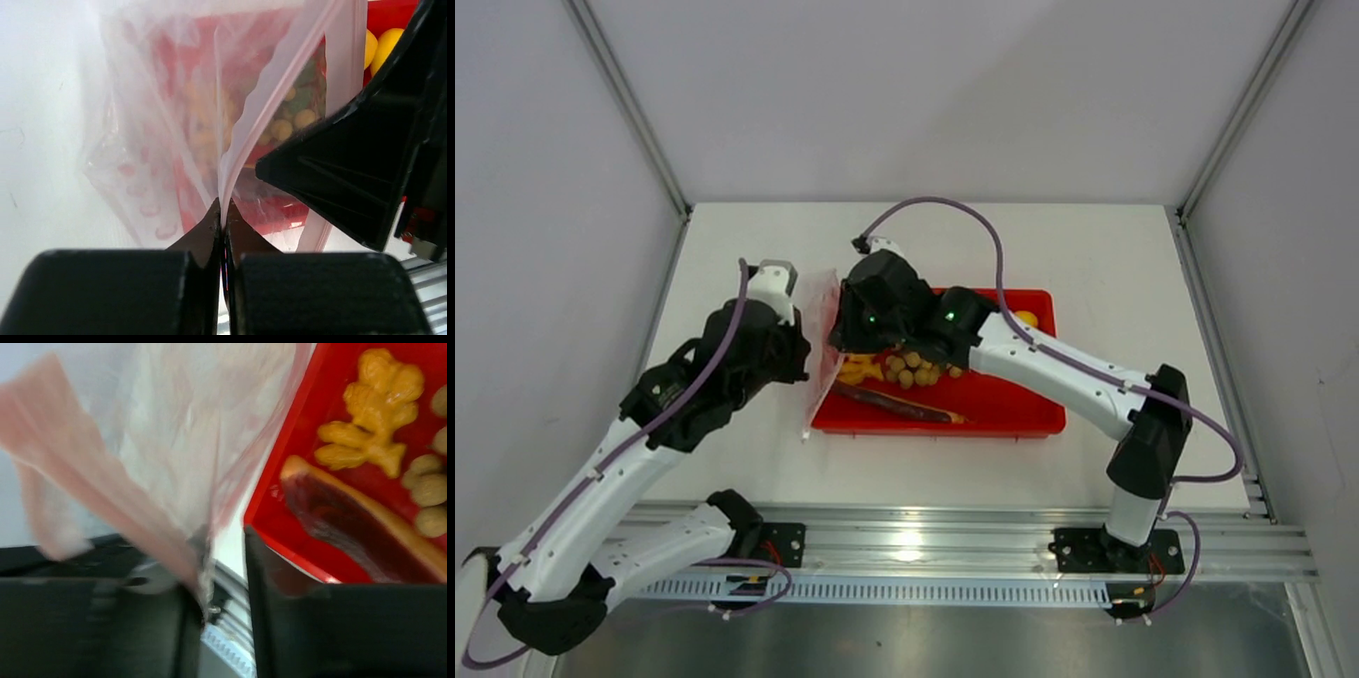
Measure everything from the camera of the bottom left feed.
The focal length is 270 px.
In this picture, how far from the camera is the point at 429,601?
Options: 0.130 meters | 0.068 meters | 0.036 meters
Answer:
0.036 meters
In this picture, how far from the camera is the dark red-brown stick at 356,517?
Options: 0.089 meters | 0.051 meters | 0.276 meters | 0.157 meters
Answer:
0.276 meters
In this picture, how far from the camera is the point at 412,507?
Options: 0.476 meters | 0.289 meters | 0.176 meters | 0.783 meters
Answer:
0.289 meters
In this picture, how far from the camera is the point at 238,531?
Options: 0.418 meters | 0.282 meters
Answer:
0.418 meters
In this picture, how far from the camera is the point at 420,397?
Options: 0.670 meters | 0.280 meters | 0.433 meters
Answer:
0.280 meters
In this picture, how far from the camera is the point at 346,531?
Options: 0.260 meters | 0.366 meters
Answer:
0.260 meters
